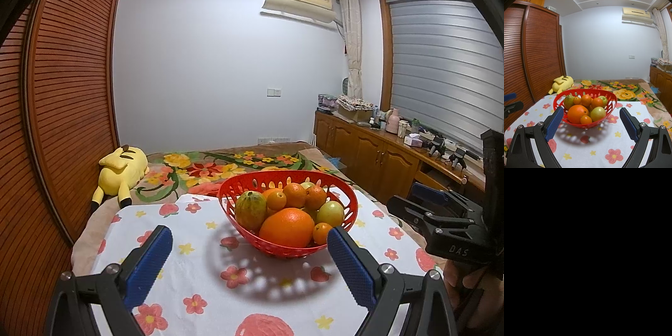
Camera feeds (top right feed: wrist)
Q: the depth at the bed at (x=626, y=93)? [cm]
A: 98.7 cm
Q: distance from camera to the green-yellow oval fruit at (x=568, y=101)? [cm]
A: 30.1 cm
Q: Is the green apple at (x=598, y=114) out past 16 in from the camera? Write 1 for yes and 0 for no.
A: 0
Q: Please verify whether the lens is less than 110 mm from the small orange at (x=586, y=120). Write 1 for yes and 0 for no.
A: 0
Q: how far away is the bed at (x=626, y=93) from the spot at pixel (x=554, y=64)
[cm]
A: 114.7 cm
